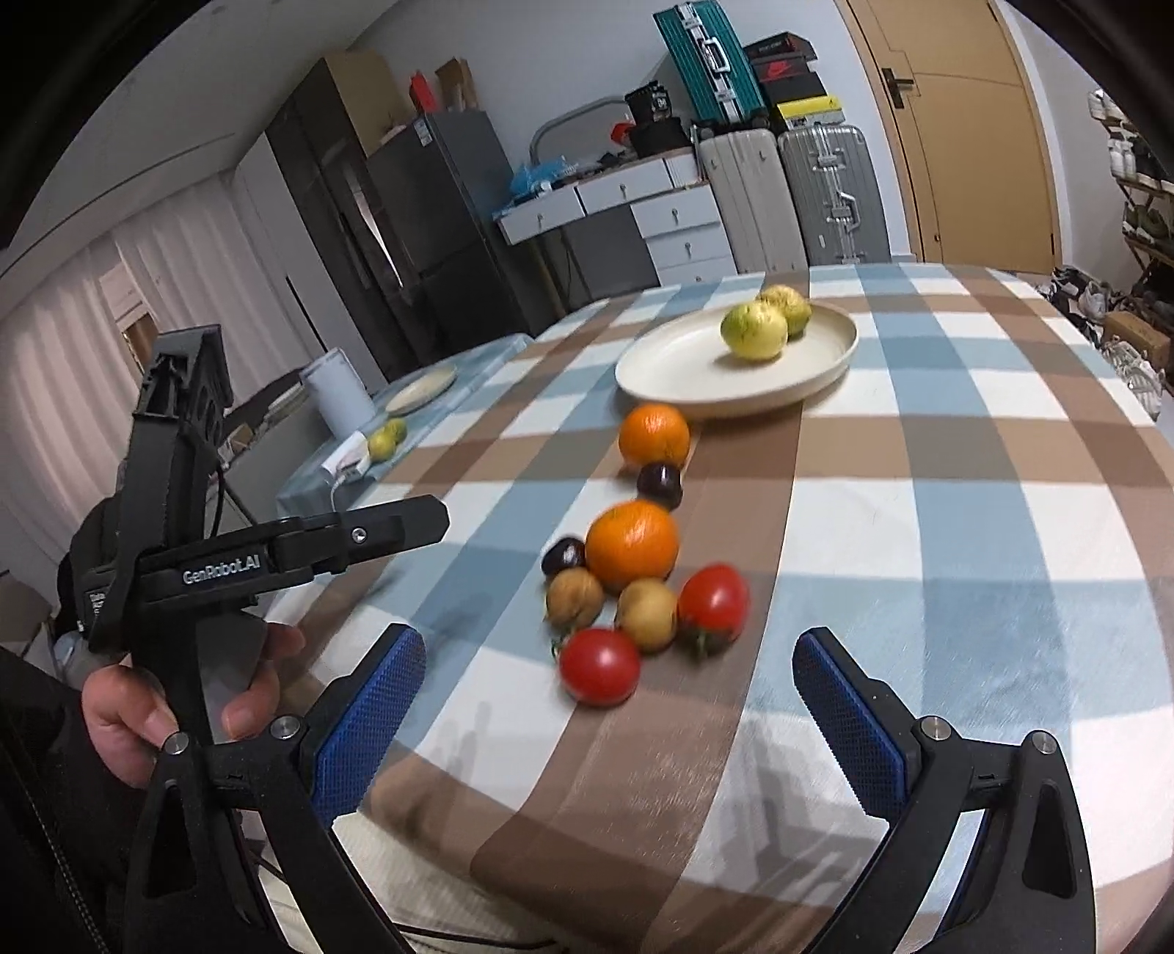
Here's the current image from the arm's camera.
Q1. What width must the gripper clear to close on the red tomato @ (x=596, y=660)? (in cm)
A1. About 3.0 centimeters, judging by the image.

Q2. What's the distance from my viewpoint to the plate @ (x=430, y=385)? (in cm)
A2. It's 98.8 centimeters away.

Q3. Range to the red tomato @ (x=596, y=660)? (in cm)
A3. About 15.7 centimeters from the camera.

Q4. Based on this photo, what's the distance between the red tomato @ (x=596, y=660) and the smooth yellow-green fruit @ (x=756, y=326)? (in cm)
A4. ~26.8 centimeters

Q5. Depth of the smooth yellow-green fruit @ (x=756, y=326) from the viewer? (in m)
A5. I'd say 0.306 meters.

